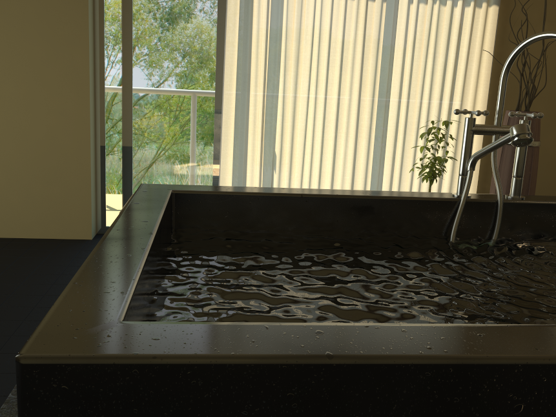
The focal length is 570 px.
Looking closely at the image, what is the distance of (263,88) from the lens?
364 cm

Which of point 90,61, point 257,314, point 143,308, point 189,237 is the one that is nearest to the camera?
point 143,308

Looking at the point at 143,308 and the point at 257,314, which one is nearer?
the point at 143,308

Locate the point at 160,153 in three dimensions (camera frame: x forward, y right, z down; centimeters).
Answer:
(386, -80, -37)

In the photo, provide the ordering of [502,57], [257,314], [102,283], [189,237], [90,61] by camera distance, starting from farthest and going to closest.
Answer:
[502,57]
[90,61]
[189,237]
[257,314]
[102,283]

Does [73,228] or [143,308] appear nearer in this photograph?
[143,308]

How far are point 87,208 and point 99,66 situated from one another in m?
0.93

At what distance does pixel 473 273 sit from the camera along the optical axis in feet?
4.35

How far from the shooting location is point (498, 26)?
12.4 feet

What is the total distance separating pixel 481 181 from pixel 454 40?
3.18 feet

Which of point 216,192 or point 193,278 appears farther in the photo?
point 216,192

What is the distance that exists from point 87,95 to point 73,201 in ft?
2.27

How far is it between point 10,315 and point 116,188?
4.97ft

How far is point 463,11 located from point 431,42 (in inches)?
10.8

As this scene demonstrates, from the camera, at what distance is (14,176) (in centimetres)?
362

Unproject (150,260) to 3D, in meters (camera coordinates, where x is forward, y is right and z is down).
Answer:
(0.99, -0.22, 0.09)

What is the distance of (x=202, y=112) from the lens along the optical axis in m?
3.84

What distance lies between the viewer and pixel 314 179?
380 cm

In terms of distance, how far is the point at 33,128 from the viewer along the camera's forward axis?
357 cm

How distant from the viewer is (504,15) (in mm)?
3761

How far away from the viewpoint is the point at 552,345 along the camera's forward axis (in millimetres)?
679

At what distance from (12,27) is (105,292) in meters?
3.24

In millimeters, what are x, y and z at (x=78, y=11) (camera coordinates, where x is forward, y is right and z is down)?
(3459, -1218, -1200)
